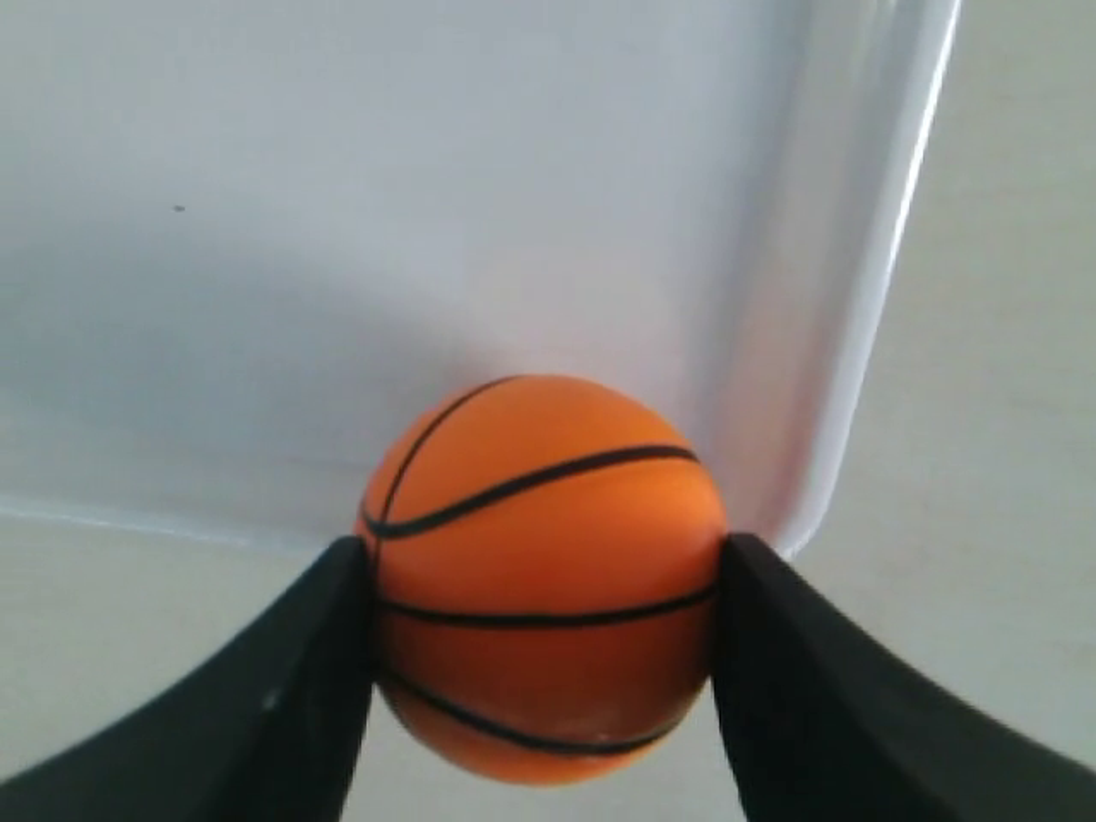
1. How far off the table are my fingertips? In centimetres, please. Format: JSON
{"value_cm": 4.9}
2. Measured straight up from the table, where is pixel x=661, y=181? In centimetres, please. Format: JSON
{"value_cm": 0.0}
